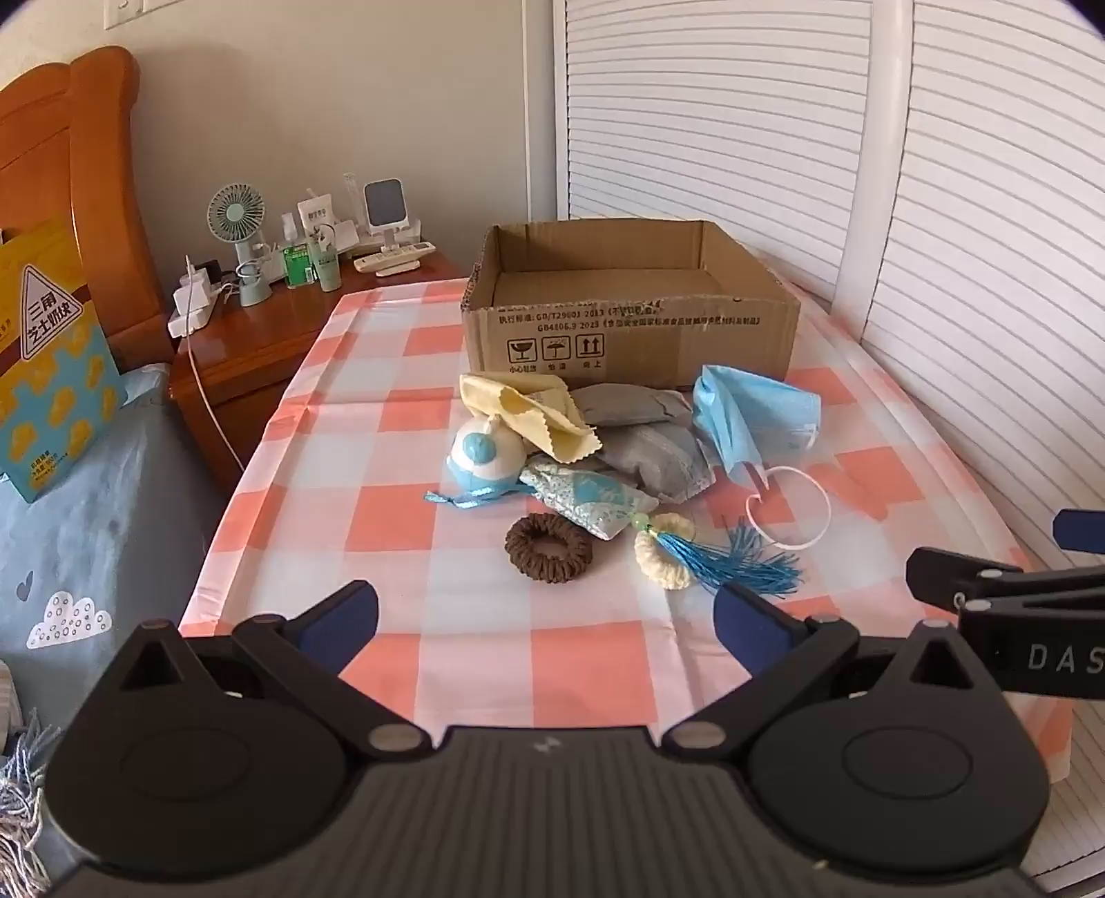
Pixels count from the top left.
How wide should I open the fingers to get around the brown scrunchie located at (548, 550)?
Approx. 4.9 cm.

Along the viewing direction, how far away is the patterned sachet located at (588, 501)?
Approx. 27.6 cm.

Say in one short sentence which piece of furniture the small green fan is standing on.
The small green fan is standing on the wooden nightstand.

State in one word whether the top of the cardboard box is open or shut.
Open

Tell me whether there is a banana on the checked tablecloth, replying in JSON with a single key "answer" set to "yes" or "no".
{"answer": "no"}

